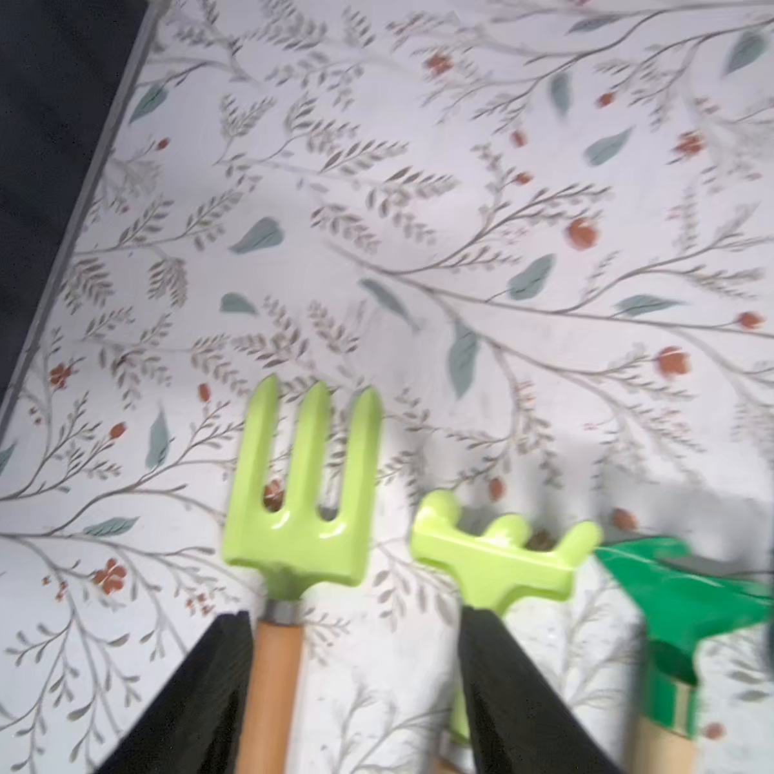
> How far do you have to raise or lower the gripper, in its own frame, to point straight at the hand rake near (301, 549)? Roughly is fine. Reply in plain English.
The up/down move of the end effector in its own frame that lines it up with the hand rake near (301, 549) is 69 mm down.
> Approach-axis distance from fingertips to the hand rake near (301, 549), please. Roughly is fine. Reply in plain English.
Counting only the direction the gripper points, the hand rake near (301, 549) is ahead of the jaw tips by 88 mm.
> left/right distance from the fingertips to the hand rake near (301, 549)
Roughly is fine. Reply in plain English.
The left-right offset of the hand rake near (301, 549) with respect to the end effector is 23 mm to the left.
